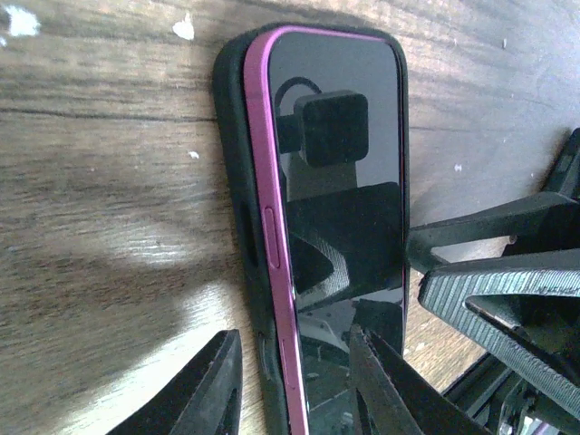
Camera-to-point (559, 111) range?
Roughly 28.7 centimeters
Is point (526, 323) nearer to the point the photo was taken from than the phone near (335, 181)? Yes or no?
No
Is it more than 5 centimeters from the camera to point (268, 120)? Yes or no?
Yes
